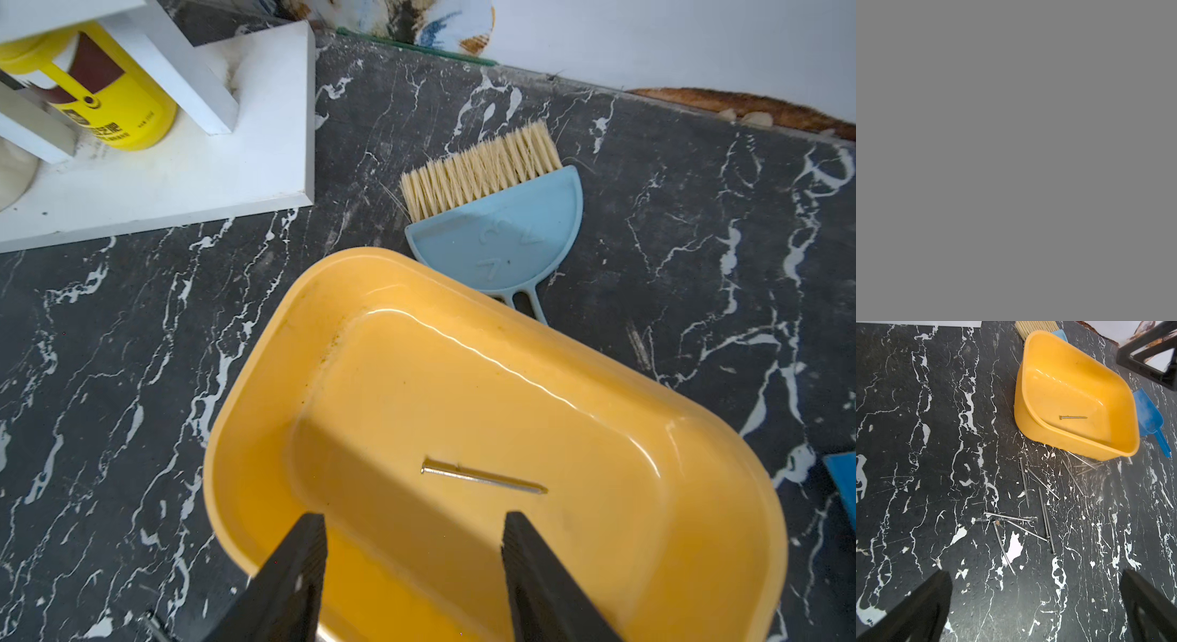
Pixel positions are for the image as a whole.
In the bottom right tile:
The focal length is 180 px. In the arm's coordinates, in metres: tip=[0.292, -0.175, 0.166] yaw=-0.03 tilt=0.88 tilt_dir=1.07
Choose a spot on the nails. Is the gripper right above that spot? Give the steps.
Nails: pixel (1008, 516)
Going straight down, the gripper lands at: (977, 553)
Gap right in the picture ≈ 0.036 m
Gap up in the picture ≈ 0.043 m
Picture right, in the arm's axes = (cos(yaw), sin(yaw)) = (cos(-0.03), sin(-0.03)) = (1.000, -0.030)
Picture up, in the arm's axes = (-sin(yaw), cos(yaw)) = (0.030, 1.000)
Move = gap right · picture right + gap up · picture up = 0.036 · (1.000, -0.030) + 0.043 · (0.030, 1.000) = (0.037, 0.042) m
New position = tip + move = (0.292, -0.175) + (0.037, 0.042) = (0.329, -0.133) m
Length of the move = √(0.037² + 0.042²) = 0.056 m
Lined up (within 0.02 m)? 0.056 ≥ 0.02, so no
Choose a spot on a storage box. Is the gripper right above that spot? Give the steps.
Storage box: pixel (1022, 412)
Going straight down, the gripper lands at: (977, 553)
Gap right in the picture ≈ 0.036 m
Gap up in the picture ≈ 0.175 m
Picture right, in the arm's axes = (cos(yaw), sin(yaw)) = (cos(-0.03), sin(-0.03)) = (1.000, -0.030)
Picture up, in the arm's axes = (-sin(yaw), cos(yaw)) = (0.030, 1.000)
Move = gap right · picture right + gap up · picture up = 0.036 · (1.000, -0.030) + 0.175 · (0.030, 1.000) = (0.041, 0.174) m
New position = tip + move = (0.292, -0.175) + (0.041, 0.174) = (0.333, -0.001) m
Length of the move = √(0.041² + 0.174²) = 0.179 m
Lined up (within 0.02 m)? 0.179 ≥ 0.02, so no
